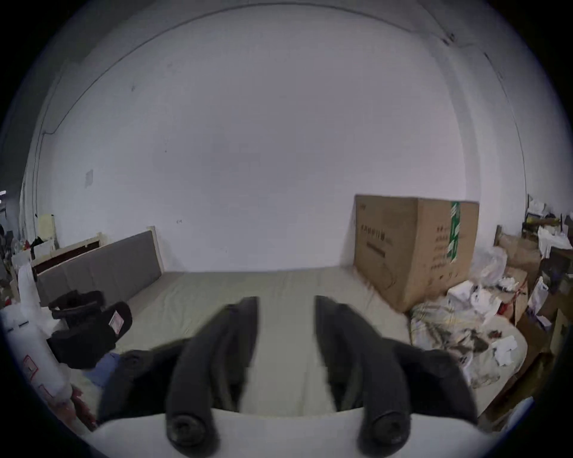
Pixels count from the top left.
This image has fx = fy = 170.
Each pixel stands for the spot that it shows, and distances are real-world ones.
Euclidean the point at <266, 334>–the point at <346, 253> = 31.5 inches
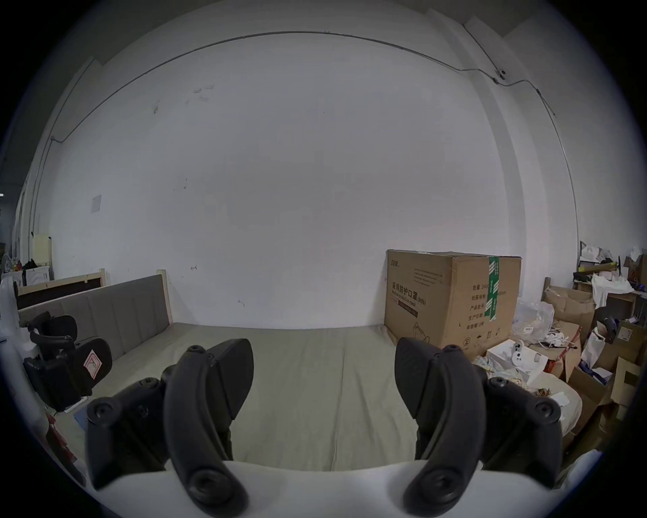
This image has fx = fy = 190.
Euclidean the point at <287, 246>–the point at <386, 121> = 42.9 inches
